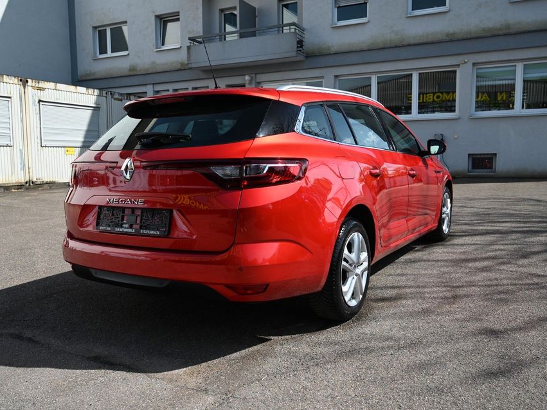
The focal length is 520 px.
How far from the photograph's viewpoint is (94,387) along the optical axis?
276 centimetres

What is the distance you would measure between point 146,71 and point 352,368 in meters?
21.4

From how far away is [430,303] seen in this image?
4085 millimetres

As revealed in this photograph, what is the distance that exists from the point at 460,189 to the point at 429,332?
33.0 feet

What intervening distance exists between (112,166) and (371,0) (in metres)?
16.1

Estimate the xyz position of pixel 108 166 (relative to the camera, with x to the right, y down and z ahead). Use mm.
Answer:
(-1081, -255, 3418)

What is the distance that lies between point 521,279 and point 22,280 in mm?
4614

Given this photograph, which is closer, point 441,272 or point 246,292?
point 246,292

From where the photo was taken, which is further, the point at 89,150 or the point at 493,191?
the point at 493,191

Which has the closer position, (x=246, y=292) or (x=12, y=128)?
(x=246, y=292)

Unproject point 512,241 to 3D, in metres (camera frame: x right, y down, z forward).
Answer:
(2.89, 0.45, 6.31)

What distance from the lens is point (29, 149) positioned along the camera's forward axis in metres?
14.9

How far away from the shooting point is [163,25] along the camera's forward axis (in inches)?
884

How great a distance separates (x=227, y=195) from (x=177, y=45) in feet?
66.1

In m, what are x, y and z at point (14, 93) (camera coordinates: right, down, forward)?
(-7.18, -3.09, 14.40)

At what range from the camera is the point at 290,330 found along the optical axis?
357 cm

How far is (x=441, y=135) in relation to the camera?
54.0 ft

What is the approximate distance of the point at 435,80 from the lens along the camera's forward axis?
54.9 feet

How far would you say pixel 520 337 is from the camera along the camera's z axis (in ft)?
10.9

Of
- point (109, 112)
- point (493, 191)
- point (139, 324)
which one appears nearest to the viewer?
point (139, 324)

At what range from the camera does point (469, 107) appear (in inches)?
635

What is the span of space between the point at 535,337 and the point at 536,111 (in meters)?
14.0

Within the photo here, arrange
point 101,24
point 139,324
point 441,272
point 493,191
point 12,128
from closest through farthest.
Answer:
point 139,324, point 441,272, point 493,191, point 12,128, point 101,24
